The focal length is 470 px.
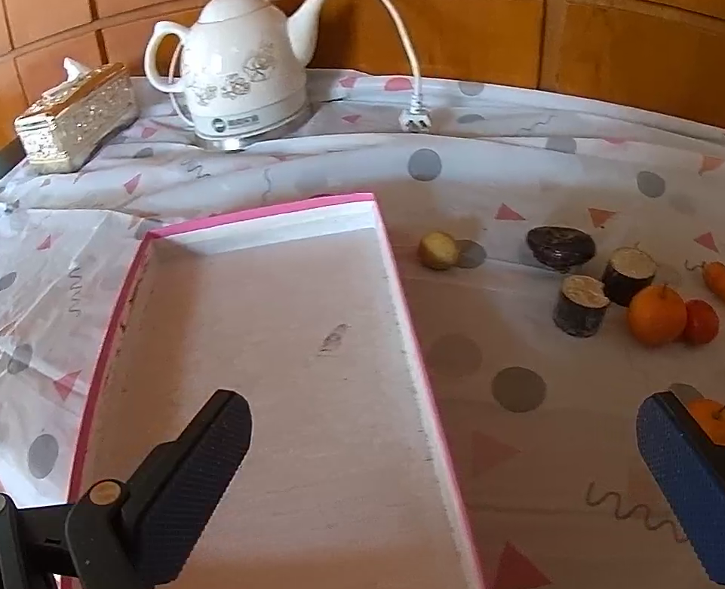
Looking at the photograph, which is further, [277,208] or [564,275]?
[277,208]

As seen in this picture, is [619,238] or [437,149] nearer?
[619,238]

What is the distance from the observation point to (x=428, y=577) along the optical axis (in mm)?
175

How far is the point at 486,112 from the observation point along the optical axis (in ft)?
1.633

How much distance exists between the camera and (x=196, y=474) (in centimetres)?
8.7

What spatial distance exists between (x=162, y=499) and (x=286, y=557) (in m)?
0.142

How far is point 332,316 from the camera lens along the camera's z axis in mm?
295

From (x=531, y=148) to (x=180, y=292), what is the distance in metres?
0.330

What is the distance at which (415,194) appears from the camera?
1.275ft

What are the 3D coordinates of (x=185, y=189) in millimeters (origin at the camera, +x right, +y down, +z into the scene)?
(-179, -99, 432)

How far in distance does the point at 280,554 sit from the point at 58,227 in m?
0.431

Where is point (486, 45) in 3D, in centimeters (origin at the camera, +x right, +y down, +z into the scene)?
(14.0, -29.9, 48.6)

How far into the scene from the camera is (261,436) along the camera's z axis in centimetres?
23.8

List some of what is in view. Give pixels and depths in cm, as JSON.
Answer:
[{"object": "pink tray", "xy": [296, 410], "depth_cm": 24.8}]

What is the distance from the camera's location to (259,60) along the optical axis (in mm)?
445

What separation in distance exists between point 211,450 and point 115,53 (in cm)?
86.1

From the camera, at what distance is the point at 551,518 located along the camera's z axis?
7.39 inches

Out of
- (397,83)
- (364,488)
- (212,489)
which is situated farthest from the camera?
(397,83)
